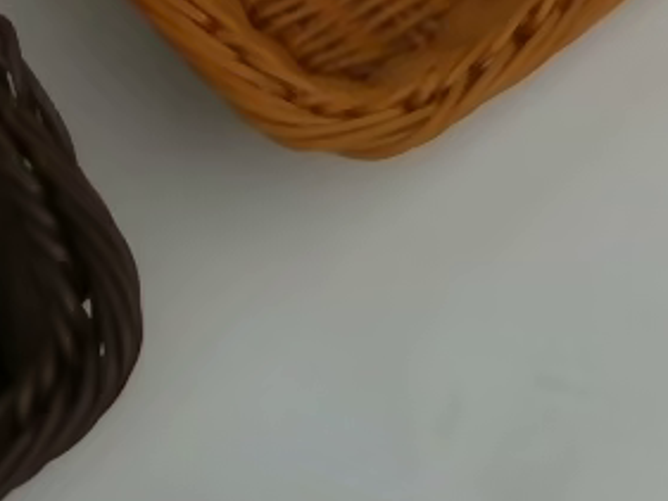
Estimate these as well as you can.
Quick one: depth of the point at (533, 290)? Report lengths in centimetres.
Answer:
Roughly 38.2 cm.
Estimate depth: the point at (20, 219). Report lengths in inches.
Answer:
It's 11.5 in away.
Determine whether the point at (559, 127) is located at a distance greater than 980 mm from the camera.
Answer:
no
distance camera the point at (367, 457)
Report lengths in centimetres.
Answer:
Somewhere near 36.8 cm.
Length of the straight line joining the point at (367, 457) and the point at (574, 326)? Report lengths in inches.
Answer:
The distance is about 2.6 in.
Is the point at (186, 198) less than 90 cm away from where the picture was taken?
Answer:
yes
